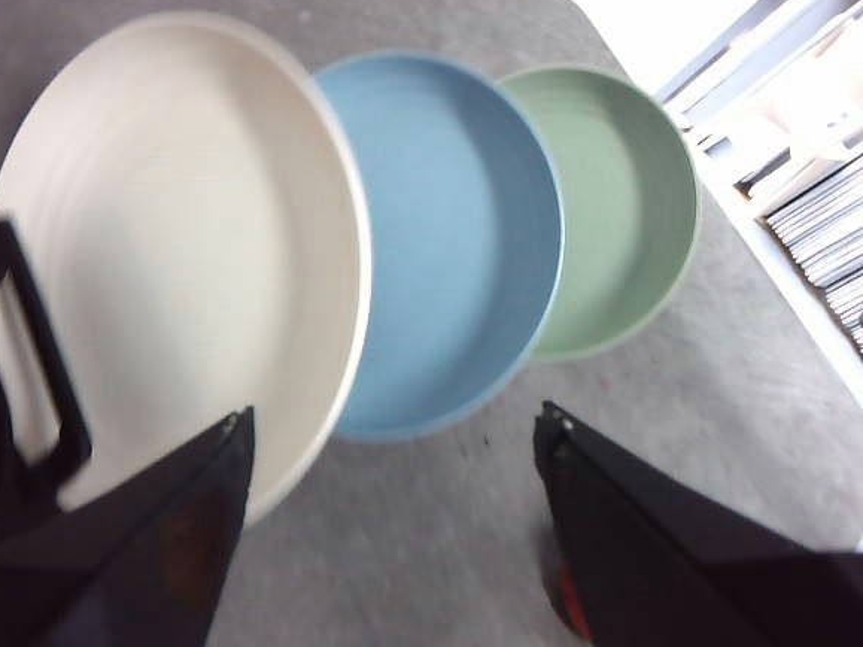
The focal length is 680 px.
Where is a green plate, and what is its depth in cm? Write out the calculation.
Location: (622, 166)
Opposite edges: (592, 70), (625, 337)
Size in the image = √((625 − 592)² + (337 − 70)²) = 269 px
Real size ≈ 17.7 cm
Depth = focal length × real size ÷ size in the image = 680 × 17.7 ÷ 269 = 44.7 cm
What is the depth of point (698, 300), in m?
0.750
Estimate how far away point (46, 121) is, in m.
0.301
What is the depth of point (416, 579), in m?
0.381
